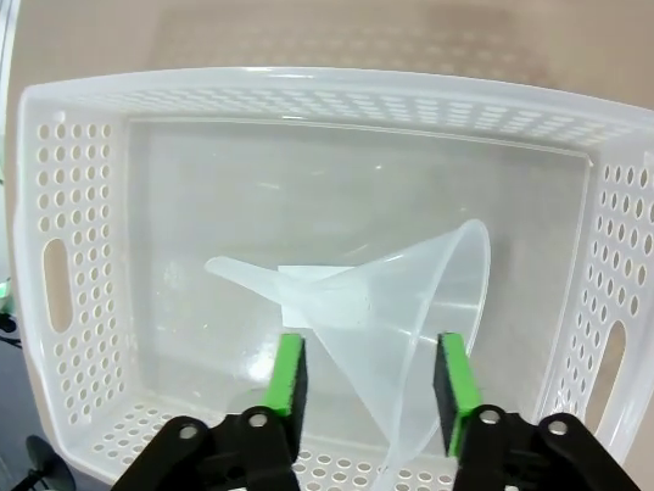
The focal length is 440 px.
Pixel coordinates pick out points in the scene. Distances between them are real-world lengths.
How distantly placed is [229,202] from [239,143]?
3.3 centimetres

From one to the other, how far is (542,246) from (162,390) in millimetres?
254

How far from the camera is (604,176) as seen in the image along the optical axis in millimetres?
177

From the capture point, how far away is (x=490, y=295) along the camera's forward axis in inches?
8.33

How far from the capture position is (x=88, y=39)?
0.800ft

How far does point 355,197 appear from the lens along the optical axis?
22.0 centimetres

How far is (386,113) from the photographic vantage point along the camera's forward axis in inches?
7.20

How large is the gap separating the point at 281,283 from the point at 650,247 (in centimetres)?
18.1

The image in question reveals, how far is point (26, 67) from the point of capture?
10.35 inches

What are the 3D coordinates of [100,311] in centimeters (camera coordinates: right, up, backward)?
(-14.3, -4.1, -25.2)

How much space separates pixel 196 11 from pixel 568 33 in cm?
20.1

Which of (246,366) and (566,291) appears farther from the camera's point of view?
(246,366)

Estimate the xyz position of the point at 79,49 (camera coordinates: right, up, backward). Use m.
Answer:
(-0.170, 0.133, -0.247)

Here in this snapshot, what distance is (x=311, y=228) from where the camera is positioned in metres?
0.229

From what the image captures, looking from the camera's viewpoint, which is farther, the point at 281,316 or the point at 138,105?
the point at 281,316

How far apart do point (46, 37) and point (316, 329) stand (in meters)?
0.284

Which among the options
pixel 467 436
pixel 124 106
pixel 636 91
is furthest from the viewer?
pixel 124 106

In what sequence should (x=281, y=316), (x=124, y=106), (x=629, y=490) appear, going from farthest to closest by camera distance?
1. (x=281, y=316)
2. (x=124, y=106)
3. (x=629, y=490)

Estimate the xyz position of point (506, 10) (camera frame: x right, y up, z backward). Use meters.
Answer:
(0.086, 0.115, -0.181)

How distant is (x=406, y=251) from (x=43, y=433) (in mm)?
2239

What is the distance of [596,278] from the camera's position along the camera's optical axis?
0.181 meters

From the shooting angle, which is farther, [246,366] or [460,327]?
[246,366]

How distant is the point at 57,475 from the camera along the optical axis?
1.646 metres
